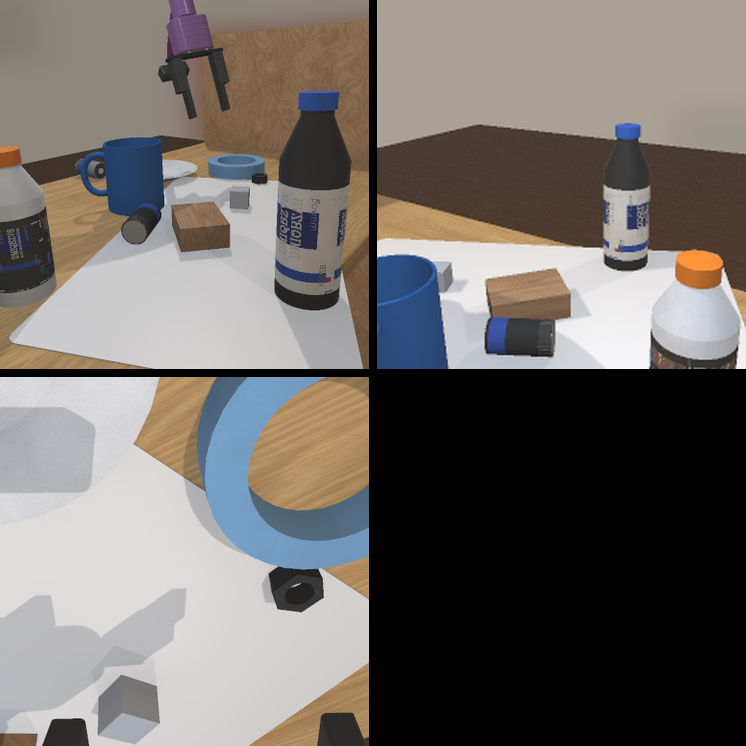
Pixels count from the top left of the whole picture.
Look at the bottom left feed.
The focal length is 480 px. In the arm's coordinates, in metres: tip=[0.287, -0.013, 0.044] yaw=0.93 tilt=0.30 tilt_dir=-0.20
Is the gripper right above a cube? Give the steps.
Cube: pixel (127, 710)
Where the gripper would land: (166, 490)
Offset right in the image ≈ -0.031 m
Offset up in the image ≈ -0.132 m
Image right, in the arm's axes = (cos(yaw), sin(yaw)) = (cos(0.93), sin(0.93)) = (0.598, 0.802)
Image up, in the arm's axes = (-sin(yaw), cos(yaw)) = (-0.802, 0.598)
Move = offset right × image right + offset up × image up = -0.031 × (0.598, 0.802) + (-0.132) × (-0.802, 0.598) = (0.087, -0.104) m
Goal = tip + move = (0.287, -0.013) + (0.087, -0.104) = (0.374, -0.117) m
Distance to move = √(0.087² + (-0.104)²) = 0.136 m
Lined up (within 0.02 m)? 0.136 ≥ 0.02, so no
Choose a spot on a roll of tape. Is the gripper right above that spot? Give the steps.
Roll of tape: pixel (353, 518)
Where the gripper would land: (166, 490)
Offset right in the image ≈ 0.086 m
Offset up in the image ≈ -0.013 m
Image right, in the arm's axes = (cos(yaw), sin(yaw)) = (cos(0.93), sin(0.93)) = (0.598, 0.802)
Image up, in the arm's axes = (-sin(yaw), cos(yaw)) = (-0.802, 0.598)
Move = offset right × image right + offset up × image up = 0.086 × (0.598, 0.802) + (-0.013) × (-0.802, 0.598) = (0.062, 0.061) m
Goal = tip + move = (0.287, -0.013) + (0.062, 0.061) = (0.349, 0.048) m
Distance to move = √(0.062² + 0.061²) = 0.087 m
Lined up (within 0.02 m)? 0.087 ≥ 0.02, so no
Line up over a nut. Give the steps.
Nut: pixel (298, 593)
Where the gripper would land: (166, 490)
Offset right in the image ≈ 0.068 m
Offset up in the image ≈ -0.069 m
Image right, in the arm's axes = (cos(yaw), sin(yaw)) = (cos(0.93), sin(0.93)) = (0.598, 0.802)
Image up, in the arm's axes = (-sin(yaw), cos(yaw)) = (-0.802, 0.598)
Move = offset right × image right + offset up × image up = 0.068 × (0.598, 0.802) + (-0.069) × (-0.802, 0.598) = (0.096, 0.013) m
Goal = tip + move = (0.287, -0.013) + (0.096, 0.013) = (0.383, 0.000) m
Distance to move = √(0.096² + 0.013²) = 0.097 m
Lined up before moving (within 0.02 m)? 0.097 ≥ 0.02, so no
